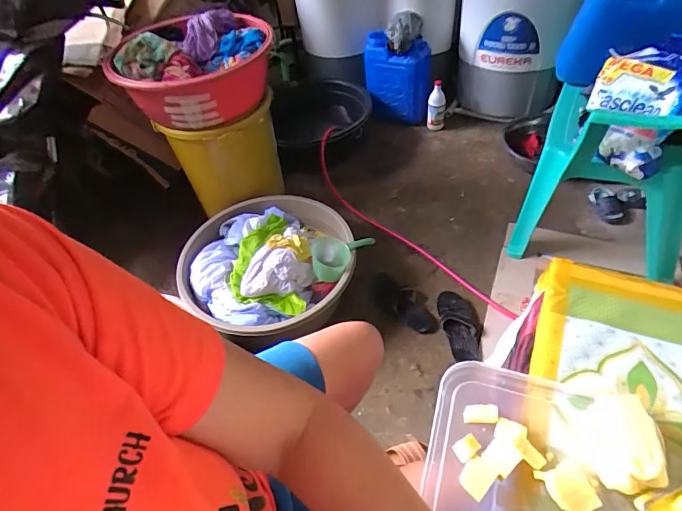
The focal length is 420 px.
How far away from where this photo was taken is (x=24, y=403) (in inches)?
7.09

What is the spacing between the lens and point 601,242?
1.56 meters

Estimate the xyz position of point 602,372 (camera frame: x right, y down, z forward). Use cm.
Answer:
(32.8, 14.7, 52.3)

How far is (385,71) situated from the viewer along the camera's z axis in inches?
82.46

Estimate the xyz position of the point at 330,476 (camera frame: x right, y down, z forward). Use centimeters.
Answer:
(-0.8, 17.1, 32.2)

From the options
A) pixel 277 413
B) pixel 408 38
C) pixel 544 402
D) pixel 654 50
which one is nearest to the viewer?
pixel 277 413

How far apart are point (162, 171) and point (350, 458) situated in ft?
5.62

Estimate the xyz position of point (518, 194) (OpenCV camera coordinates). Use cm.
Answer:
(75.0, -26.0, 176.2)

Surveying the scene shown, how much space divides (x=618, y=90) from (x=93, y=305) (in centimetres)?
137.9

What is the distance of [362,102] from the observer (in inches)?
90.18

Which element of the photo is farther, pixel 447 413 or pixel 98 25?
pixel 98 25

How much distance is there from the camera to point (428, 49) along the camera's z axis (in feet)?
6.30

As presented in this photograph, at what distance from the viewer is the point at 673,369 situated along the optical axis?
1.686 ft

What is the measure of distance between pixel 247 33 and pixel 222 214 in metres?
0.69

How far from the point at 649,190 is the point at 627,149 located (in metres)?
0.23

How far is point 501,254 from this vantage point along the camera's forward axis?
1.62 metres

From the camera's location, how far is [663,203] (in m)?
1.31

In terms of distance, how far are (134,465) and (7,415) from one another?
0.07 metres

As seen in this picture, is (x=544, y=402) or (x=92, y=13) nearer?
(x=544, y=402)

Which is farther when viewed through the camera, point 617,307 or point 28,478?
point 617,307

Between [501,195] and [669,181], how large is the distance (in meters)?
0.61

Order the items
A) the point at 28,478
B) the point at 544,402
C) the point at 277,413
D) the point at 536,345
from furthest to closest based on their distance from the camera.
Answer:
1. the point at 536,345
2. the point at 544,402
3. the point at 277,413
4. the point at 28,478

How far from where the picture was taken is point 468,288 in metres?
1.50
